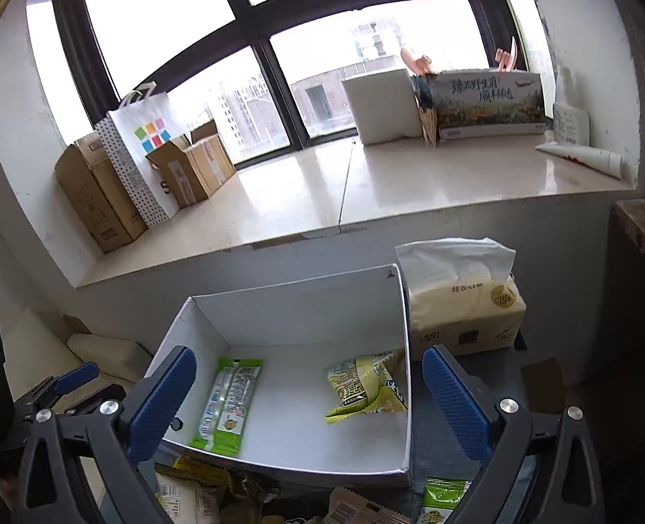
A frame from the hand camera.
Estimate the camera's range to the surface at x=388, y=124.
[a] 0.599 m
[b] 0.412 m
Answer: a
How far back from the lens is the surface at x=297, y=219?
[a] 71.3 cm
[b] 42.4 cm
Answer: b
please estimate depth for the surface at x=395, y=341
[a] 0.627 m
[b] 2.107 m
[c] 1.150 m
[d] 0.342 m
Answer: d
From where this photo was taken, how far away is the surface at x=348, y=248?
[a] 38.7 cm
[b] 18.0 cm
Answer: a
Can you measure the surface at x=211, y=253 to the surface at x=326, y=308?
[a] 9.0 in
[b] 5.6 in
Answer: a
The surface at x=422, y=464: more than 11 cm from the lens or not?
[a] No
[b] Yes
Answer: b
